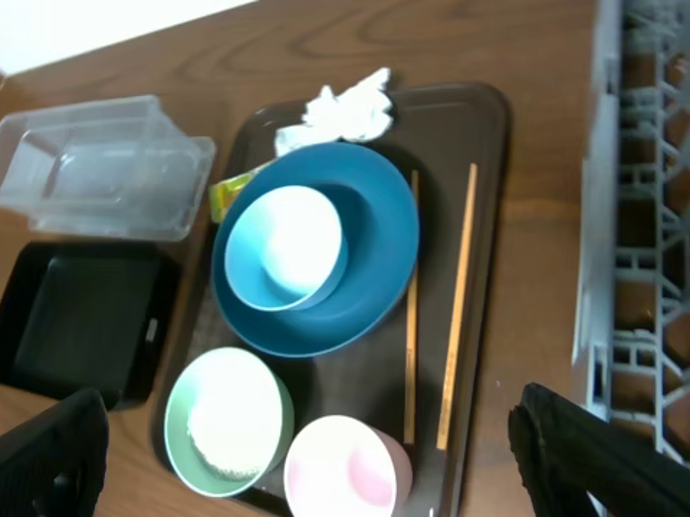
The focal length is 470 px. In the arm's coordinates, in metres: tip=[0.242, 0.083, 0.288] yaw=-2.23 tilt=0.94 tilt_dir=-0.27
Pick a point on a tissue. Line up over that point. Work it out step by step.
Tissue: at (350, 117)
Where the gripper would land: (491, 453)
Offset right in the picture: about -0.085 m
Offset up in the picture: about 0.312 m
Picture right, in the arm's axes = (cos(yaw), sin(yaw)) = (cos(-2.23), sin(-2.23)) = (-0.612, -0.790)
Picture up, in the arm's axes = (-sin(yaw), cos(yaw)) = (0.790, -0.612)
Move = offset right * picture right + offset up * picture up = -0.085 * (-0.612, -0.790) + 0.312 * (0.790, -0.612) = (0.298, -0.124) m
Goal = tip + move = (0.242, 0.083) + (0.298, -0.124) = (0.540, -0.041) m
Length of the move = sqrt(0.298^2 + (-0.124)^2) = 0.323 m
Lined up before the move (within 0.02 m)? 0.323 >= 0.02, so no
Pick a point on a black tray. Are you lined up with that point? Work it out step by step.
Black tray: at (447, 134)
Where the gripper would land: (491, 453)
Offset right in the picture: about 0.002 m
Offset up in the picture: about 0.278 m
Picture right, in the arm's axes = (cos(yaw), sin(yaw)) = (cos(-2.23), sin(-2.23)) = (-0.612, -0.790)
Picture up, in the arm's axes = (-sin(yaw), cos(yaw)) = (0.790, -0.612)
Move = offset right * picture right + offset up * picture up = 0.002 * (-0.612, -0.790) + 0.278 * (0.790, -0.612) = (0.218, -0.172) m
Goal = tip + move = (0.242, 0.083) + (0.218, -0.172) = (0.460, -0.089) m
Length of the move = sqrt(0.218^2 + (-0.172)^2) = 0.278 m
Lined up (within 0.02 m)? 0.278 >= 0.02, so no
